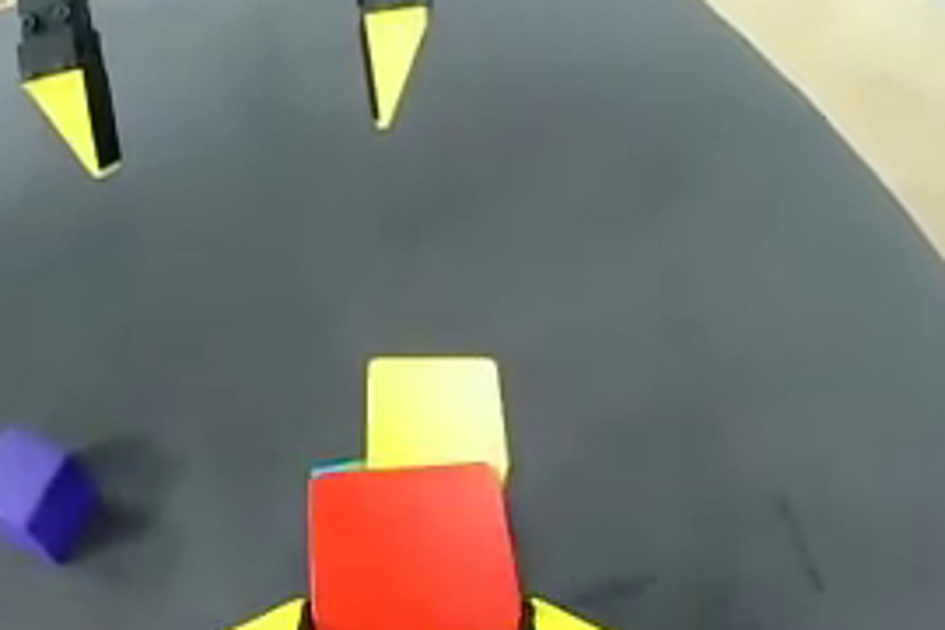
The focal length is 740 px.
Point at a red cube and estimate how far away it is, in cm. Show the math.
Location: (407, 540)
Edge pixels: (314, 568), (512, 546)
Span in the image = √((512 − 314)² + (568 − 546)²) = 199 px
Real span ≈ 2.8 cm
Depth = focal length × real span ÷ span in the image = 740 × 2.8 ÷ 199 = 10.4 cm
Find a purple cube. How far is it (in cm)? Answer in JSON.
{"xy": [36, 491], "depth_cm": 20.5}
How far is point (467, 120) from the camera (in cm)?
38.8
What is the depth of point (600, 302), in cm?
30.7
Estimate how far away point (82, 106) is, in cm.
19.8
